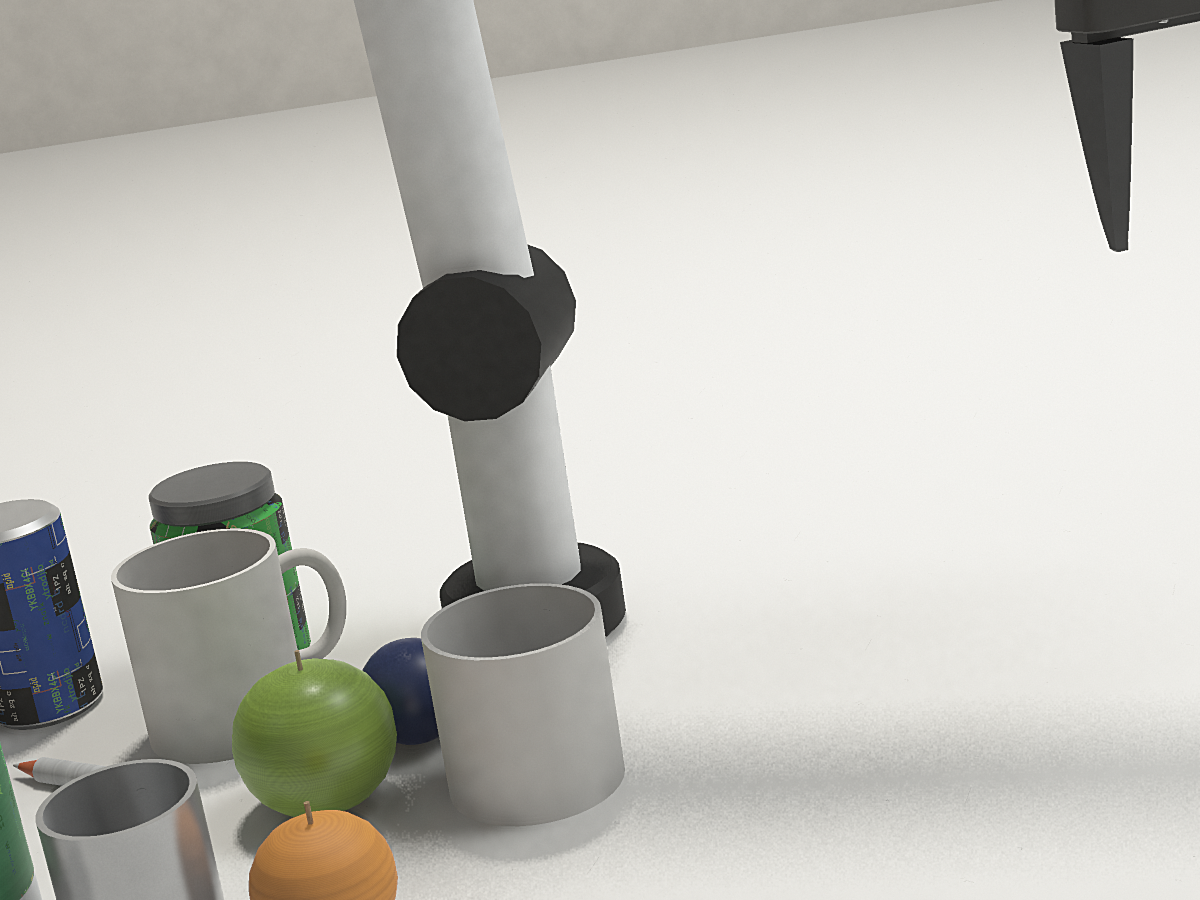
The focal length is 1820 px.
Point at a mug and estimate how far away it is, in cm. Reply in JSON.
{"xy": [211, 631], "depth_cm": 96.7}
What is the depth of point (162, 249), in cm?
250.2
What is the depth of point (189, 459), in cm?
153.7
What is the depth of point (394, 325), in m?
1.893
